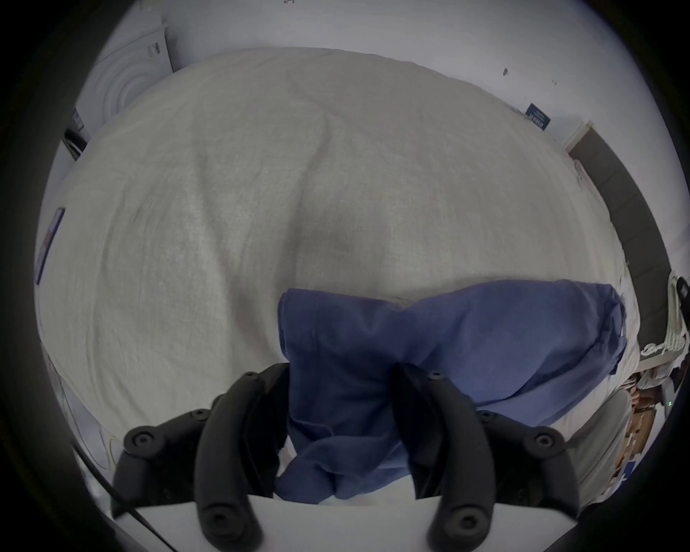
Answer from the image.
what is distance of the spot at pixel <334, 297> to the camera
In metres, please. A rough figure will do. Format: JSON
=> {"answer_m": 0.14}
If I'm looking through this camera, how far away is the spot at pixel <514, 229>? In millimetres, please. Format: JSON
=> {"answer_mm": 176}
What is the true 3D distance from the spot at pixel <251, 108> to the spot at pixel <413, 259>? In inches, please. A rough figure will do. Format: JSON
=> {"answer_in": 11}
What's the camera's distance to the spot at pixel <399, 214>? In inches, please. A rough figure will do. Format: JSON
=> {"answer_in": 6}
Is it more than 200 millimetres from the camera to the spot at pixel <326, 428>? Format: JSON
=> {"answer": false}
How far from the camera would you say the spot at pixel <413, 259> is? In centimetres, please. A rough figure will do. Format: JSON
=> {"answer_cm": 14}
